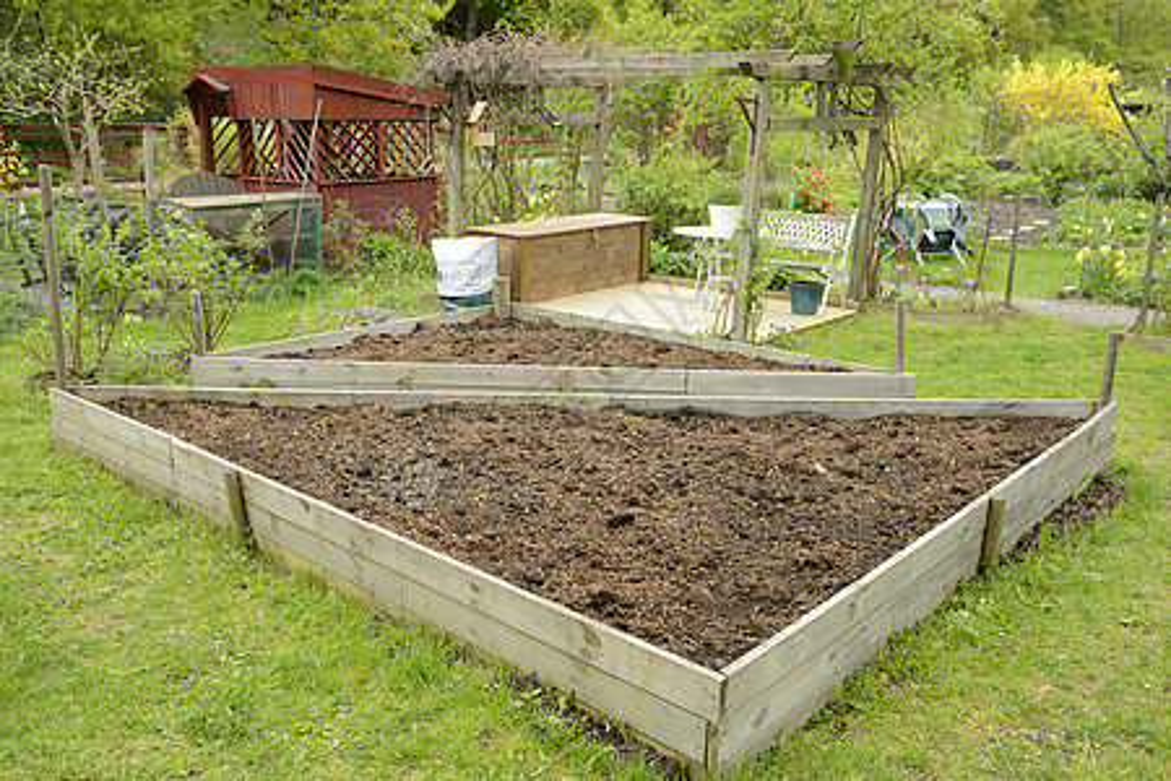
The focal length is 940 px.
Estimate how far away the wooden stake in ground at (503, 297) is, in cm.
800.8
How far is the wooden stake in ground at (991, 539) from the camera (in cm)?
390.0
